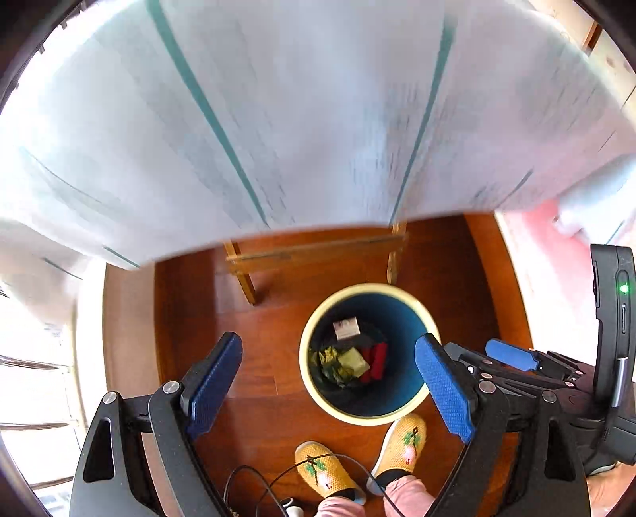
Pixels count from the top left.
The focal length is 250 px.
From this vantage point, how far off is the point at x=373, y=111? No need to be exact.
3 inches.
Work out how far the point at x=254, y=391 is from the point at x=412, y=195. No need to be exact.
Straight line: 24 inches.
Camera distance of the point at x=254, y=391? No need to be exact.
Its depth is about 22 inches.
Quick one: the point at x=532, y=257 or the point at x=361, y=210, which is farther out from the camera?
Probably the point at x=532, y=257.
